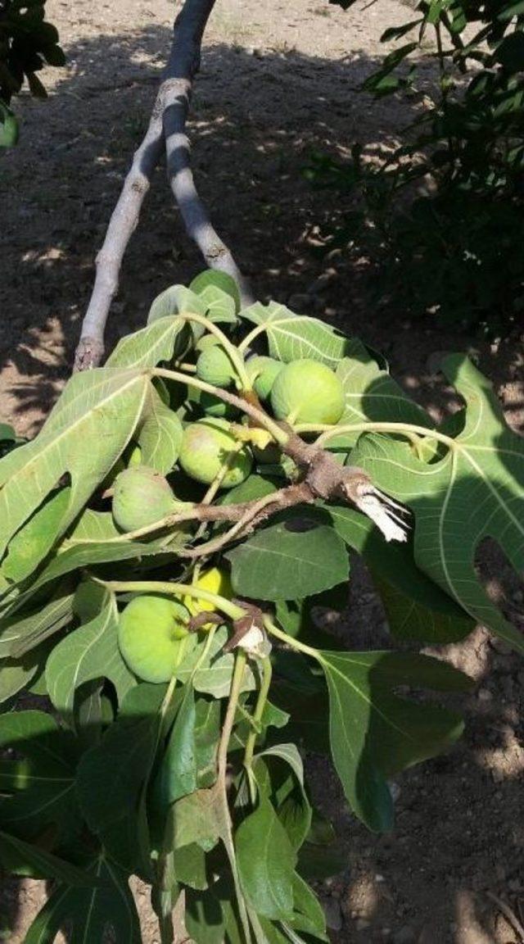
depth reading for the green stem near (173, 592) ... 73.4 centimetres.
depth reading for the unripe fig near (151, 637) ... 72.8 centimetres.
depth reading for the green fig near (307, 393) ... 73.9 centimetres.
depth reading for point (79, 713) ... 78.9 centimetres.
depth reading for the large green fig leaf near (385, 722) ... 75.3 centimetres.
depth reading for the leaf stem near (374, 428) ... 73.2 centimetres.
point (2, 686) camera range ... 78.2 centimetres.
depth at point (241, 565) ... 72.4 centimetres.
